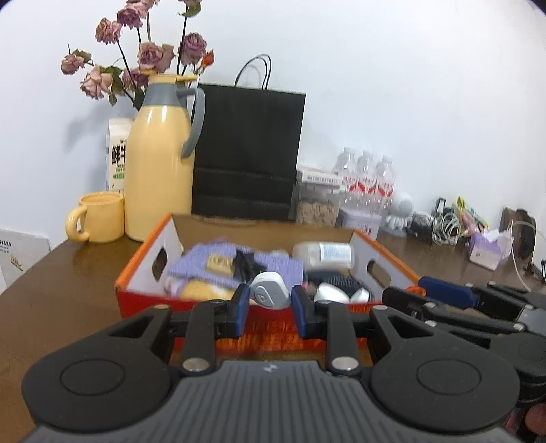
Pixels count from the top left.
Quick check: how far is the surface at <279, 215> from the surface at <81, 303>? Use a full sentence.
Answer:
The straight-line distance between the surface at <279, 215> and the surface at <81, 303> is 18.1 inches.
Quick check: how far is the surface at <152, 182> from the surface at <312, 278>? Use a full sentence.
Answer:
The straight-line distance between the surface at <152, 182> and the surface at <312, 278> is 12.2 inches.
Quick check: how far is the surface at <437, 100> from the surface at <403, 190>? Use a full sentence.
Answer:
The straight-line distance between the surface at <437, 100> and the surface at <403, 190> is 13.9 inches.
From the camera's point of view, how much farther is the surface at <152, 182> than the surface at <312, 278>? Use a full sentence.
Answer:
Behind the surface at <312, 278>, at a greater camera distance, sits the surface at <152, 182>, by 2.7 inches.
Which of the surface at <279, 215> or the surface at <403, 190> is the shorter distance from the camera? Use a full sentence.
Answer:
Of the two, the surface at <279, 215> and the surface at <403, 190>, the one nearest the camera is the surface at <279, 215>.
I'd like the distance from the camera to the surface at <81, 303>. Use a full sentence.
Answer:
The photo places the surface at <81, 303> at a depth of 9.5 inches.
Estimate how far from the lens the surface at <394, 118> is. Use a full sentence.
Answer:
The surface at <394, 118> lies at roughly 26.3 inches from the camera.
